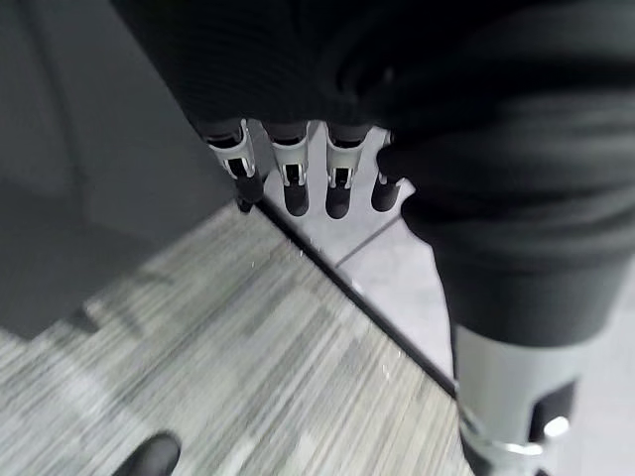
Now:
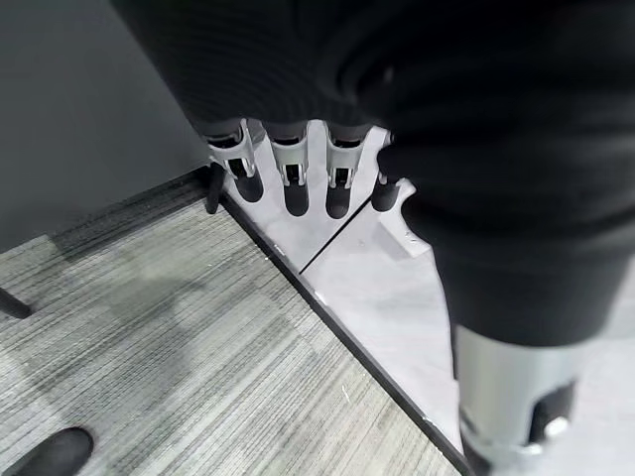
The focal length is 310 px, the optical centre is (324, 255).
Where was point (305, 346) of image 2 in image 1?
[346, 333]
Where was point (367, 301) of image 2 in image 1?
[404, 287]
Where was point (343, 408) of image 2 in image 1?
[386, 385]
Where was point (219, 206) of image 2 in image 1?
[253, 207]
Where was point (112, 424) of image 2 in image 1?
[194, 425]
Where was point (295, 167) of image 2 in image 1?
on the gripper
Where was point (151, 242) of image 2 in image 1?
[197, 247]
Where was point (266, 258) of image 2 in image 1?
[301, 253]
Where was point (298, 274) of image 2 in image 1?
[334, 267]
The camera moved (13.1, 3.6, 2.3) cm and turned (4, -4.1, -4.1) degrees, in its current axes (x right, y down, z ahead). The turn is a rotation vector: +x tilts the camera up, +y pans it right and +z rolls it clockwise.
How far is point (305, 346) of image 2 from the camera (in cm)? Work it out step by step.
Same point in image 1: (346, 333)
Lens distortion: small
Without the rotation = (346, 333) rotated by (-4, 4.1, 4.1) degrees = (363, 359)
Parallax in x = 363 − 305 = 58 px
Pixels from centre = 363 − 324 = 39 px
Depth = (focal length × move right − pixels from centre × move ahead) ÷ parallax = (310 × 13.1 − 39 × 2.3) ÷ 58 = (4061 − 89.7) ÷ 58 = 3971.3 ÷ 58 = 68.5 cm
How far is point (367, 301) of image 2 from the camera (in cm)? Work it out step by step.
Same point in image 1: (404, 287)
Lens distortion: small
Without the rotation = (404, 287) rotated by (-4, 4.1, 4.1) degrees = (426, 317)
Parallax in x = 426 − 367 = 59 px
Pixels from centre = 426 − 324 = 102 px
Depth = (focal length × move right − pixels from centre × move ahead) ÷ parallax = (310 × 13.1 − 102 × 2.3) ÷ 59 = (4061 − 234.6) ÷ 59 = 3826.4 ÷ 59 = 64.9 cm
